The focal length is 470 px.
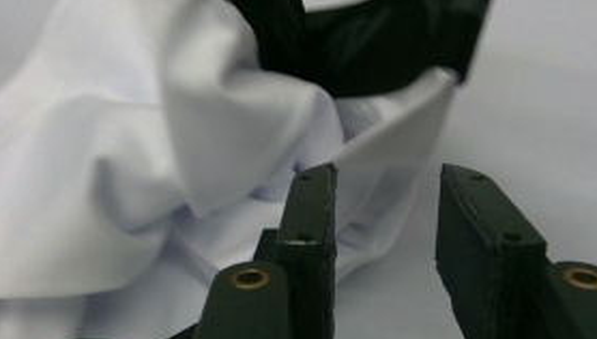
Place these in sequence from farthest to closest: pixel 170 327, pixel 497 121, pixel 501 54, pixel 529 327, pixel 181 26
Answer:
pixel 501 54, pixel 497 121, pixel 170 327, pixel 181 26, pixel 529 327

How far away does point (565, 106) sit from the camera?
0.604ft

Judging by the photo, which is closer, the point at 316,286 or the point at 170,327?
the point at 316,286

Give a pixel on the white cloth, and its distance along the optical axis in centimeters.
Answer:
(110,172), 13.2 centimeters

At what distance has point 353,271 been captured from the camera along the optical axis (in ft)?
0.535

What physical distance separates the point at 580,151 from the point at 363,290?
101mm

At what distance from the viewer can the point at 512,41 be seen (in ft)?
0.694

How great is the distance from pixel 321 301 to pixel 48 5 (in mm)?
310

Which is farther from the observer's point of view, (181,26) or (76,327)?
(76,327)

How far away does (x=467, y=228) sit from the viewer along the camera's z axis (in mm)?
79

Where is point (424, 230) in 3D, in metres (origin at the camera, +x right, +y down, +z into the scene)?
(0.046, 0.022, 0.166)

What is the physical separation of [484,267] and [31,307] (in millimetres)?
162

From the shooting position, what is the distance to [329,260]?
78 mm

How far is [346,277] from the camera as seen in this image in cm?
16.2

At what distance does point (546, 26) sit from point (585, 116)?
0.058m

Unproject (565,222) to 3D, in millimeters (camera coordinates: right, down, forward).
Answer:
(95, 19, 156)

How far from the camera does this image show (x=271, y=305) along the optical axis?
63 millimetres

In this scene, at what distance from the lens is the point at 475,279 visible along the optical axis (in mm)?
76
